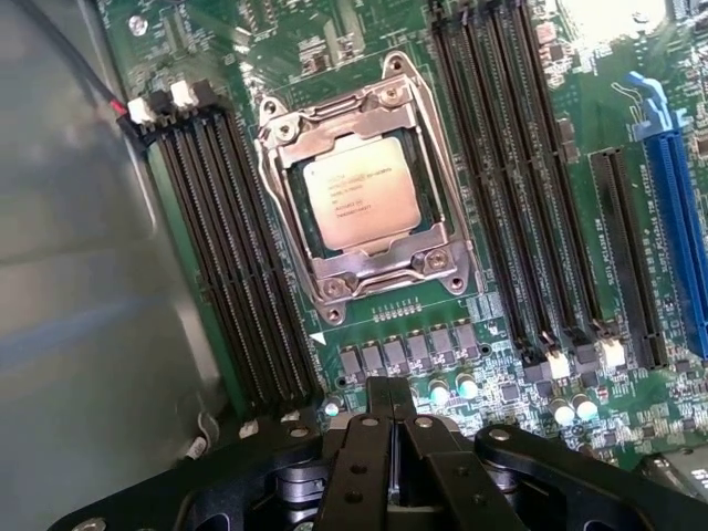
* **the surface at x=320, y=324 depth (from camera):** 0.199 meters.
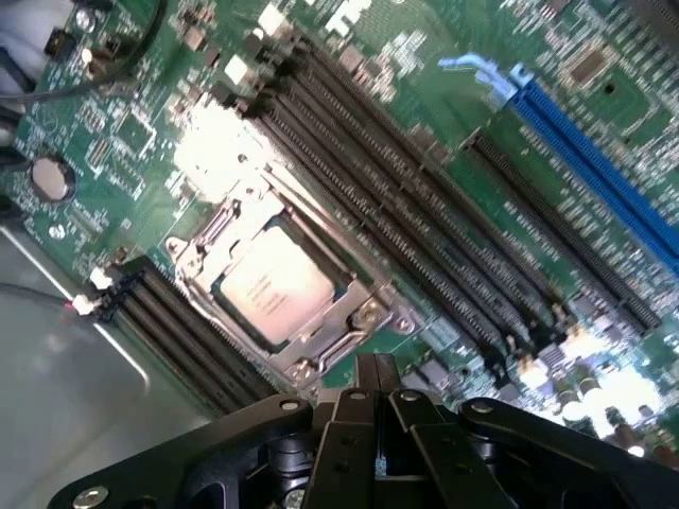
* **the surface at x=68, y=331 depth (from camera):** 0.201 meters.
